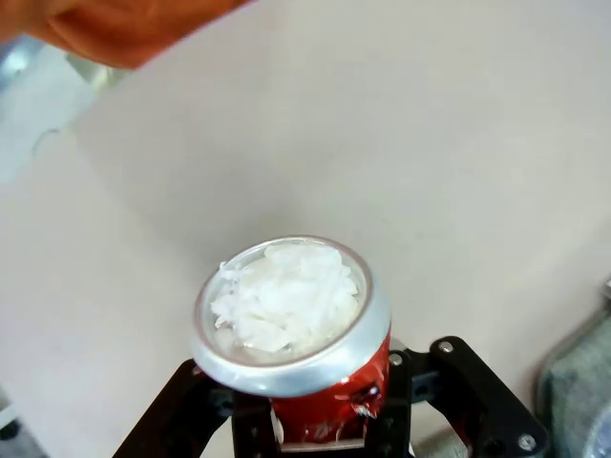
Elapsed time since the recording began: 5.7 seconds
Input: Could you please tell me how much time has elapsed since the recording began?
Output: 5.7 seconds have elapsed since the recording began.
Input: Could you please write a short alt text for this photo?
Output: A robotic gripper holds an open-topped container with white, crumpled material inside, above a pale surface.
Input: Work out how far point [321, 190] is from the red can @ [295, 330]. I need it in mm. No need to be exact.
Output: 140
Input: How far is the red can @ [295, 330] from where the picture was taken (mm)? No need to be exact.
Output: 80
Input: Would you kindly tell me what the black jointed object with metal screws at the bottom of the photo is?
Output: It appears to be a gripper.
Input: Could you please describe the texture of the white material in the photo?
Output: Crumpled, flaky and uneven
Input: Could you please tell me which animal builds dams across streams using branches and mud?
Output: Beavers build dams across streams using branches and mud.
